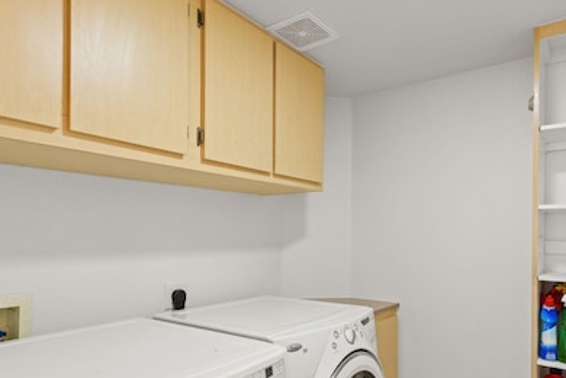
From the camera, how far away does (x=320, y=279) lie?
2.61 m

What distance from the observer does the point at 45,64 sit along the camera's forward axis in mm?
1164

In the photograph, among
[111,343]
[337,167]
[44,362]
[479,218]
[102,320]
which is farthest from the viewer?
[337,167]

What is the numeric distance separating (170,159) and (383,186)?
1.51 meters

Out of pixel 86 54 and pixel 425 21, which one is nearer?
pixel 86 54

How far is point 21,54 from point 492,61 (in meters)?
2.08

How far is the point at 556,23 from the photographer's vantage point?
1775 millimetres

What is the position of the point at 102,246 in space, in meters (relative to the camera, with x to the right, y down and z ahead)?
(-0.72, 0.24, 1.67)

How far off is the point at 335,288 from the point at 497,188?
1154 mm

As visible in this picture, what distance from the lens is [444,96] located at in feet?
7.75

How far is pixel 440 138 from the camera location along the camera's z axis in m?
2.36

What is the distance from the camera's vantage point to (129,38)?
136 centimetres

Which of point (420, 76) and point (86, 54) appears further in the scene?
point (420, 76)

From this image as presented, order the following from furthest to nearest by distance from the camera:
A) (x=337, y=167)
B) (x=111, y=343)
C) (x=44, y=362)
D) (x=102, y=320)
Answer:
1. (x=337, y=167)
2. (x=102, y=320)
3. (x=111, y=343)
4. (x=44, y=362)

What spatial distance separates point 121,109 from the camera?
51.9 inches

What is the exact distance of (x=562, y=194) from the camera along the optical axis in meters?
1.87

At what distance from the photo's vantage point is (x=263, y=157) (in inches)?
71.8

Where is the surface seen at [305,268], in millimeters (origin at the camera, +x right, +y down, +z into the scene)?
(152, 523, 2584)

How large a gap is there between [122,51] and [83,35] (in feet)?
0.38

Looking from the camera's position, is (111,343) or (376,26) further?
(376,26)

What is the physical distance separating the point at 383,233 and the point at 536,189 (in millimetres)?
969

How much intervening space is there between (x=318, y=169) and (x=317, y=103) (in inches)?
13.6

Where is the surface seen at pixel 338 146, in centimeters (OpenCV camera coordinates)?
(38, -27, 276)
